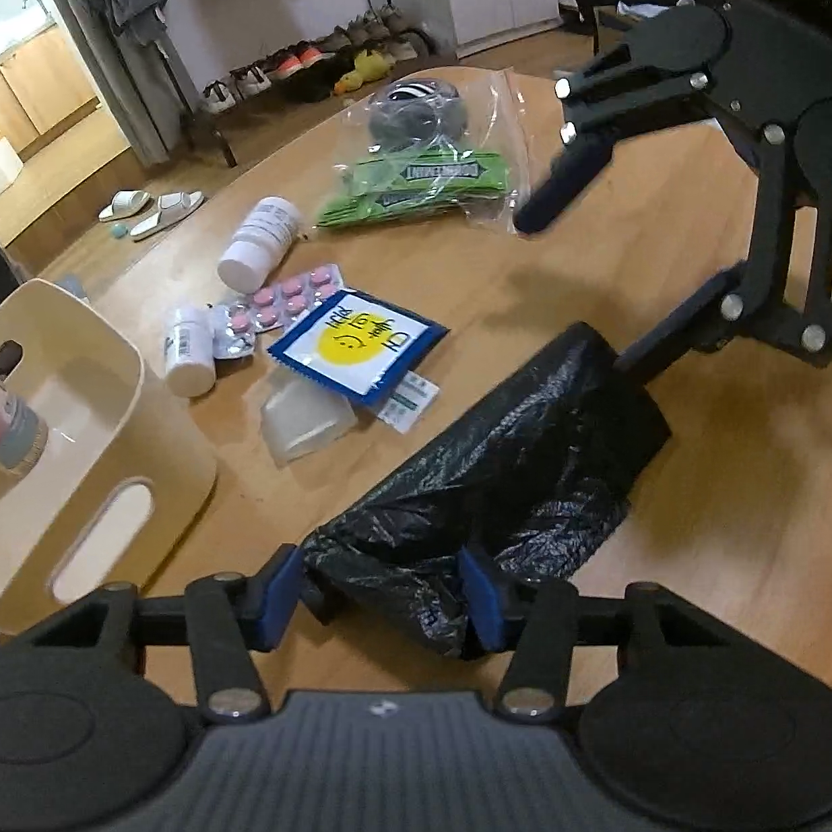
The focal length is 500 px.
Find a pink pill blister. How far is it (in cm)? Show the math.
Position in the image: (285, 302)
Edges: (250, 316), (343, 282)
Apparent size = √((343 - 250)² + (316 - 282)²) = 99 px
Real size ≈ 5.6 cm
Depth = focal length · real size / apparent size = 500 · 5.6 / 99 = 28.3 cm
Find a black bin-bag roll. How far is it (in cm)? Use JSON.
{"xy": [536, 472], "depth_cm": 16.8}
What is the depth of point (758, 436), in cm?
17.2
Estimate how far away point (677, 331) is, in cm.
13.3
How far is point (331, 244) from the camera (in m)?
0.295
